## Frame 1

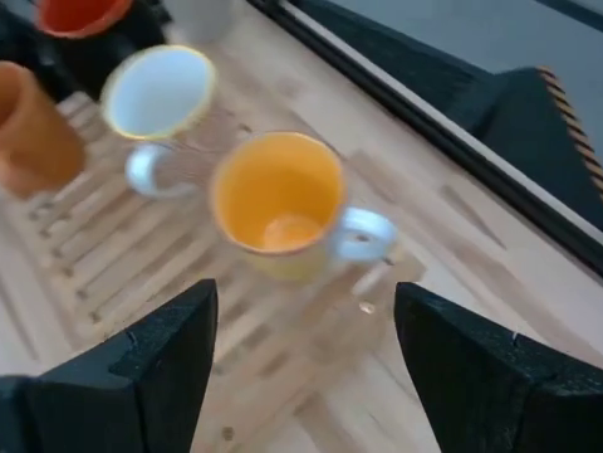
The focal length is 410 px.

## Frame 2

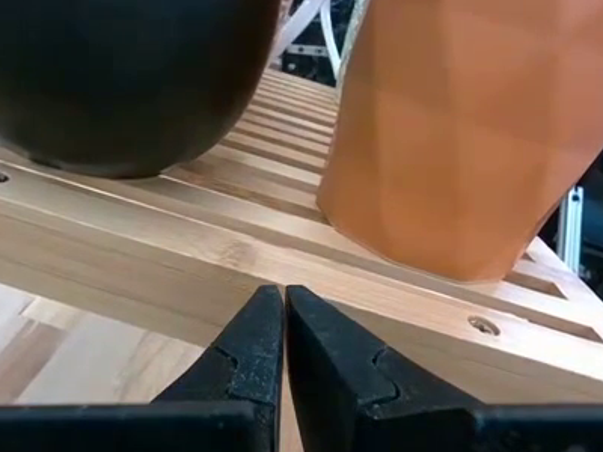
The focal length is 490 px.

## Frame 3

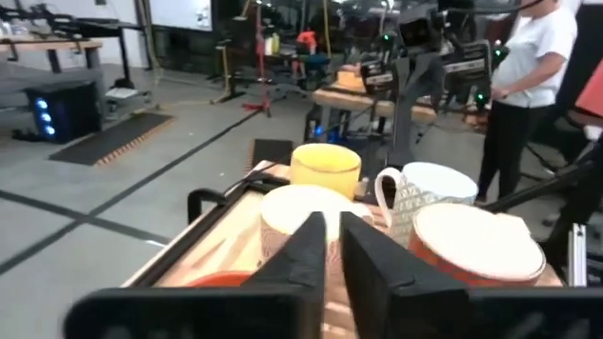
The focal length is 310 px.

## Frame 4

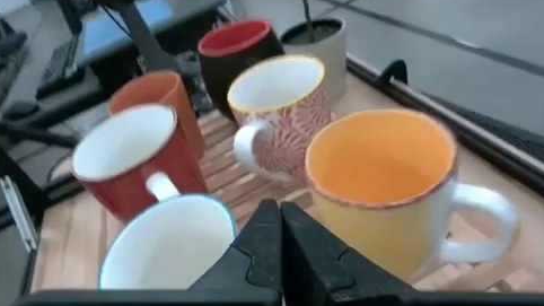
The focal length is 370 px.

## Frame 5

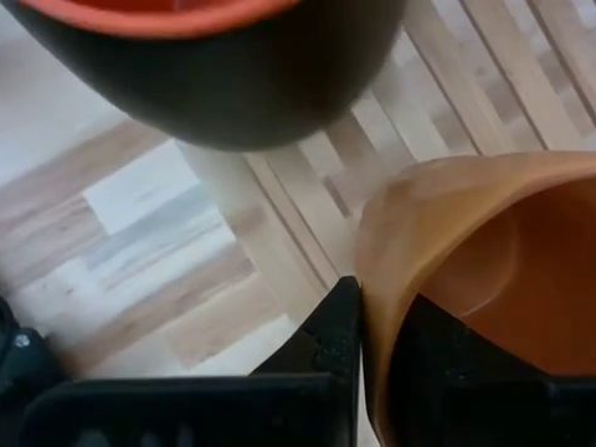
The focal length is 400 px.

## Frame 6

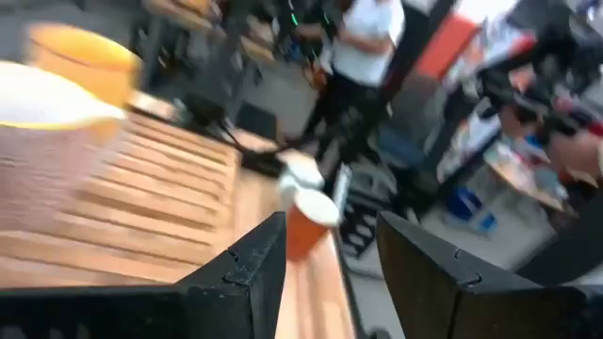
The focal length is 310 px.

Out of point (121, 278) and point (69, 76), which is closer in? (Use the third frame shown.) Point (121, 278)
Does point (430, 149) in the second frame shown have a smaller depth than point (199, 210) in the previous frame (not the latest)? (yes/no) Yes
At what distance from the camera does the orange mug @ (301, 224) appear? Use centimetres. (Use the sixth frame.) 54.8 cm
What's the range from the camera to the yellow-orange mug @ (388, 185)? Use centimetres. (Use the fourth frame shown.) 27.3 cm
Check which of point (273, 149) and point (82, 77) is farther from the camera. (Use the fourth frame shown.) Point (82, 77)
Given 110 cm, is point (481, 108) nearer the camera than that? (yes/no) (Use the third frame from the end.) No
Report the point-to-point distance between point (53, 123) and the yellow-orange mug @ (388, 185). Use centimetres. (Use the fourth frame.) 120.1 cm
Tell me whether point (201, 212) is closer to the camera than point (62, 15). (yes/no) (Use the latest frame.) Yes
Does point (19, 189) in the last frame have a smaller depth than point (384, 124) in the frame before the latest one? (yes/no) Yes
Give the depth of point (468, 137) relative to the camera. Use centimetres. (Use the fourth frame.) 56.8 cm
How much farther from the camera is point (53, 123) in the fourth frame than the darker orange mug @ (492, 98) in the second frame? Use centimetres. 101.1 cm
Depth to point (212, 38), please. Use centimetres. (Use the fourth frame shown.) 44.4 cm
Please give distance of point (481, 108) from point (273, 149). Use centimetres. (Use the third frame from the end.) 200.3 cm
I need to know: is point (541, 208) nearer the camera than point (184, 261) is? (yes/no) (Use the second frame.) No
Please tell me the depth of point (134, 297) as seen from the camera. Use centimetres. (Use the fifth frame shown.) 34.9 cm
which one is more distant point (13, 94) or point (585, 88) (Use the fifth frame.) Point (13, 94)
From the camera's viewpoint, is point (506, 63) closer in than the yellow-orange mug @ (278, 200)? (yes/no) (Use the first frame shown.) No
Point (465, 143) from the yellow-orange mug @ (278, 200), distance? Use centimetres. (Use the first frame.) 33.4 cm
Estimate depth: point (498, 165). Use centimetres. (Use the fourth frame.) 52.3 cm
